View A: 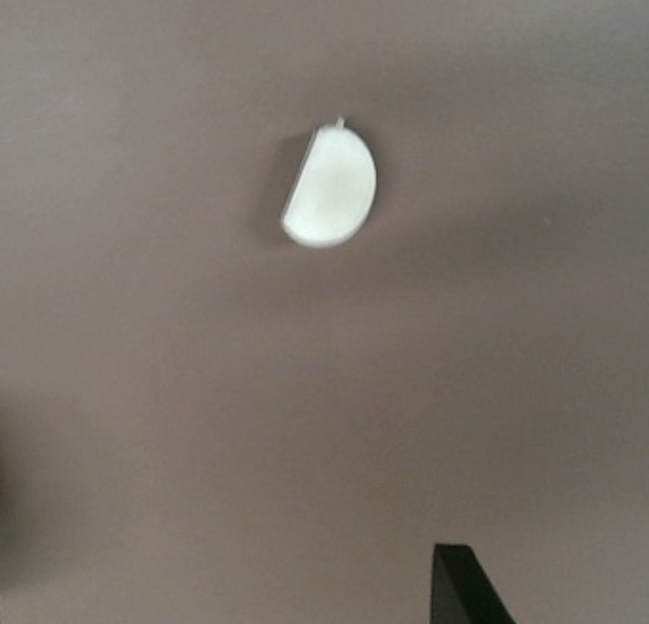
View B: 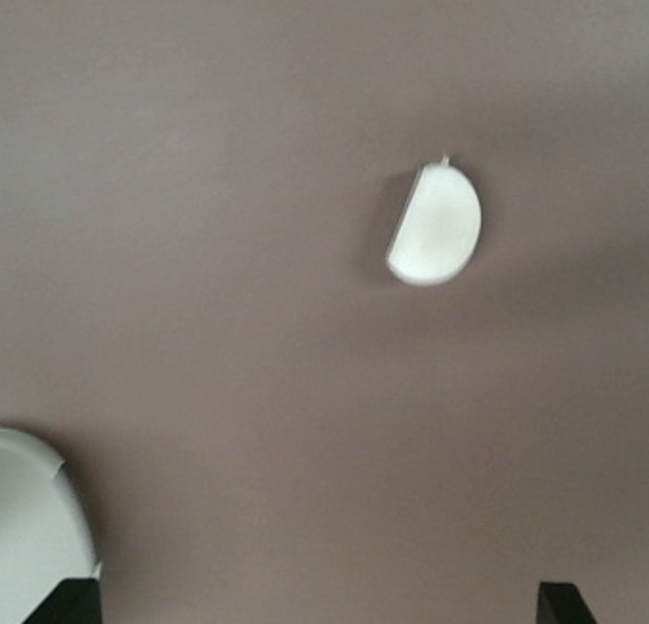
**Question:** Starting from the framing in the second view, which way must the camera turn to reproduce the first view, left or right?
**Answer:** right

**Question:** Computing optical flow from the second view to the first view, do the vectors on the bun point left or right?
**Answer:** left

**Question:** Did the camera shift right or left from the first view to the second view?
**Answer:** left

